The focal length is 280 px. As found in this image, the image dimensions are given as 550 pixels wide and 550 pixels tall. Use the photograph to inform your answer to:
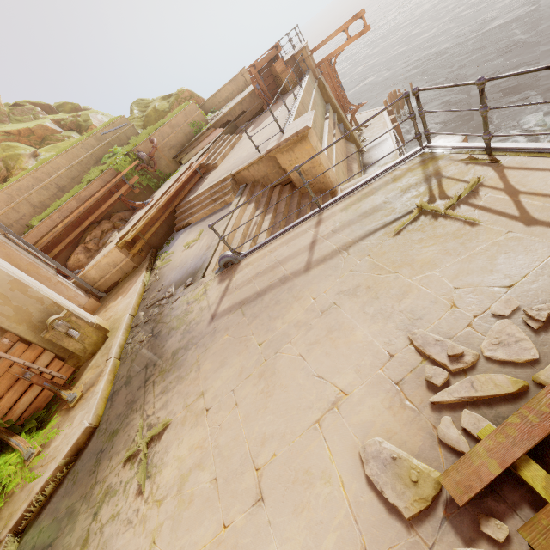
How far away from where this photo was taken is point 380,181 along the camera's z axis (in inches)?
196

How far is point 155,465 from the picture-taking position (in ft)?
11.5

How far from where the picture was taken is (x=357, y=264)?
12.8ft

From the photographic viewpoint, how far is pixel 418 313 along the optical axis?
9.48ft

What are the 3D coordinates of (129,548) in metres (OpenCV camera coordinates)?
(-1.56, 2.94, 2.95)

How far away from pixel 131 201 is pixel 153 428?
36.3ft

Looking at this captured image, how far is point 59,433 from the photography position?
508cm

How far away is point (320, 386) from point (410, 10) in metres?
80.7

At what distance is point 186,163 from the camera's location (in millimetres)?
14273

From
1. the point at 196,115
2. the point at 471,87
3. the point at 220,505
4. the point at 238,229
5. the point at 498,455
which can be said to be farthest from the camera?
the point at 471,87

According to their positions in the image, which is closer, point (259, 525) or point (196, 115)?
point (259, 525)

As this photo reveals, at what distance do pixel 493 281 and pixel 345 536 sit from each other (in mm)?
2542

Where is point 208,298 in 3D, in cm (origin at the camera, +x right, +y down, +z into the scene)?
(-138, 49, 571)

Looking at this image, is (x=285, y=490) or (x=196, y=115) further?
(x=196, y=115)

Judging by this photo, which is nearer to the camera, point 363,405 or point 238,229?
point 363,405

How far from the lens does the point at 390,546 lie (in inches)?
73.8

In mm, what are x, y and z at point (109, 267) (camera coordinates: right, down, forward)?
(-5748, -254, 9555)

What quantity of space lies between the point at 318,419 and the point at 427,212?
3034mm

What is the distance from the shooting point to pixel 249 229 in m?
8.16

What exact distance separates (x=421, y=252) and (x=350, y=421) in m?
2.15

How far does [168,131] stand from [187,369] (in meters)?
14.3

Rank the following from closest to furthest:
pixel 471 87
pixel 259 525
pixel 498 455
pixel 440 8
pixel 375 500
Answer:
pixel 498 455, pixel 375 500, pixel 259 525, pixel 471 87, pixel 440 8

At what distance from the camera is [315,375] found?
3.08m
